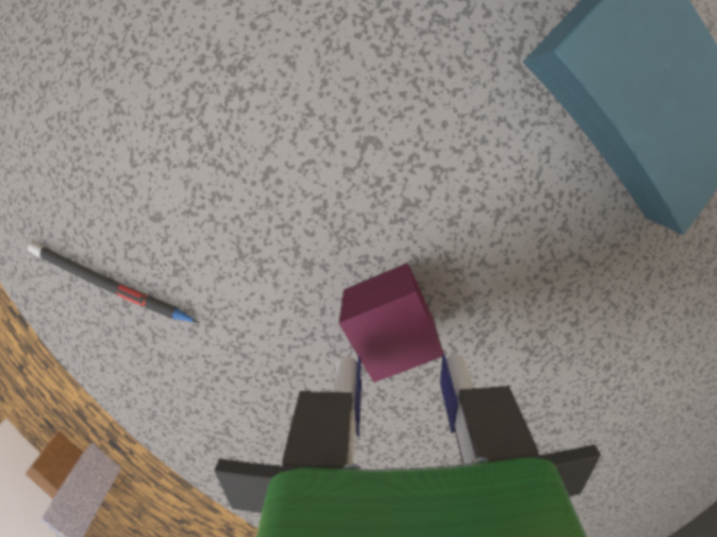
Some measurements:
Seen from the camera, of the point at (183, 226) and the box at (648, 89) the further one is the point at (183, 226).
The distance from the camera to the pen at (109, 284) is twenty centimetres.
The distance between the lens and the block at (390, 323) is seventeen centimetres.
The estimated depth of the point at (545, 110) from the camera is sixteen centimetres.
